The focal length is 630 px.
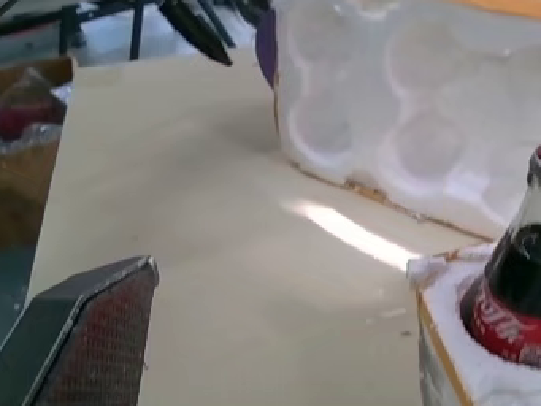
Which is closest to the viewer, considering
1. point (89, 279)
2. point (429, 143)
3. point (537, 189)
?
point (89, 279)

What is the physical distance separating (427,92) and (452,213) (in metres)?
0.097

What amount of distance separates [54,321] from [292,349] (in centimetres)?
35.6

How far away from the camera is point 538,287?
0.262 metres

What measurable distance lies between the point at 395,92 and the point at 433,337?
0.212m

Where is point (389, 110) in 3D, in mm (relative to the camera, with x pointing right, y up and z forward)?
(88, 68, 465)

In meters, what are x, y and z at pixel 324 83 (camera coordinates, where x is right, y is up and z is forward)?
(0.042, 0.092, 0.488)

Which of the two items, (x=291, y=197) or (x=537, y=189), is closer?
(x=537, y=189)

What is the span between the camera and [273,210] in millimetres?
541

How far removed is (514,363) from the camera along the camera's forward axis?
0.910 feet

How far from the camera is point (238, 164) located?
59.7 centimetres

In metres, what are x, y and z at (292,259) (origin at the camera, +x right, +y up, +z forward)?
(0.018, -0.044, 0.488)

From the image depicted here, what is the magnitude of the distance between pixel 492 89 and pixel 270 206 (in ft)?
0.696

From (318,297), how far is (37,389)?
1.311 ft

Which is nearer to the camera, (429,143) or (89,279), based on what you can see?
(89,279)

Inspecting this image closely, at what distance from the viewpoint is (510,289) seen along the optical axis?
269 mm

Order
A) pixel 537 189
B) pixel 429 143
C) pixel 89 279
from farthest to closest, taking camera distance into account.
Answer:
pixel 429 143 → pixel 537 189 → pixel 89 279

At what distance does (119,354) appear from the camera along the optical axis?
0.082m

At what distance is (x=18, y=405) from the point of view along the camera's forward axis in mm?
59

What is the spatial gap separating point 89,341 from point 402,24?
39.3 centimetres

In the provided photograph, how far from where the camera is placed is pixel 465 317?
0.982ft

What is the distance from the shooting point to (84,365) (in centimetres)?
7.1

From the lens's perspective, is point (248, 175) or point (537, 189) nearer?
point (537, 189)
